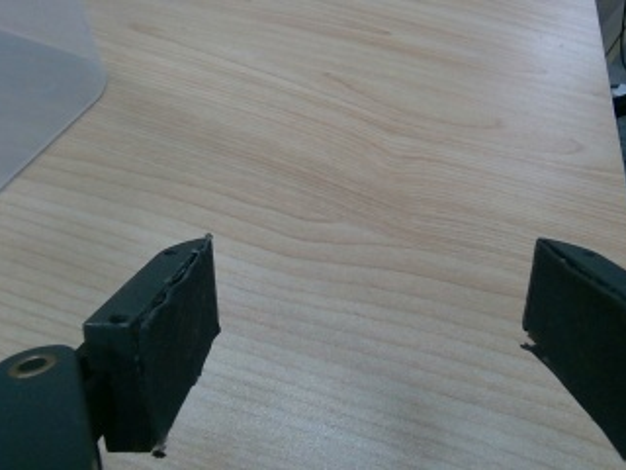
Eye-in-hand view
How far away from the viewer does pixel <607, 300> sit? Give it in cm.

Pixel <607, 300> sits about 7 centimeters away.

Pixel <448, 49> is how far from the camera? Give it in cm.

Approximately 26 centimeters.

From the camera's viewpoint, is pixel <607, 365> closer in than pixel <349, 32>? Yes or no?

Yes.

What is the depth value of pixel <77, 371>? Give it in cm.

The depth is 6 centimeters.

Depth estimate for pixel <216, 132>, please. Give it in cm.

20 centimeters, roughly.

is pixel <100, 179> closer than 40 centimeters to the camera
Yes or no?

Yes.

